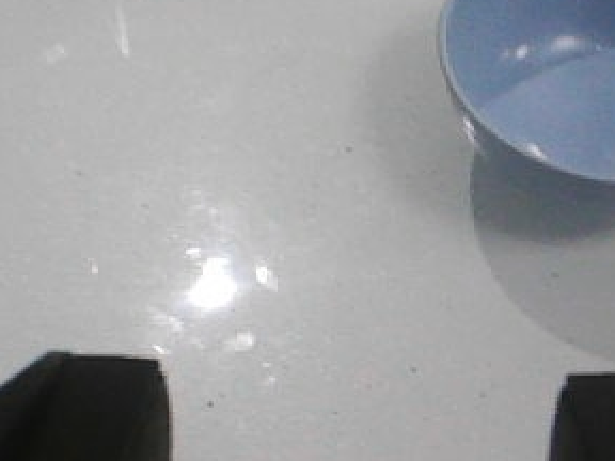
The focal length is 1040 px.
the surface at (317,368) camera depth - 38 cm
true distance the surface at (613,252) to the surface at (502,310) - 5 cm
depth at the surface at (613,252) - 39 cm
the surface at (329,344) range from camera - 38 cm
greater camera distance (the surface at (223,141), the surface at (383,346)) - the surface at (223,141)
